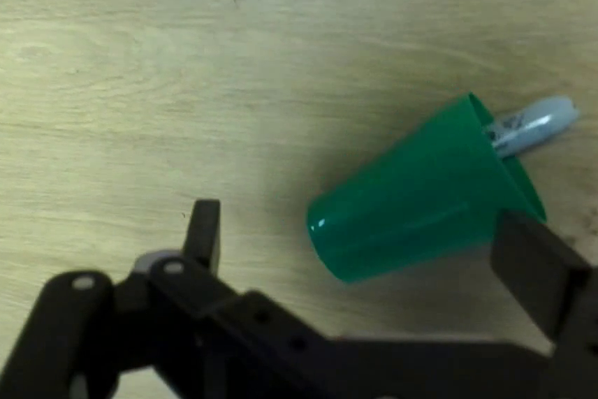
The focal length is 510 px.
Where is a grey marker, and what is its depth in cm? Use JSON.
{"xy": [537, 124], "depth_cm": 26.1}
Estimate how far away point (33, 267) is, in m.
0.393
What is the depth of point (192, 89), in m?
0.309
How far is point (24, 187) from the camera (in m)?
0.362
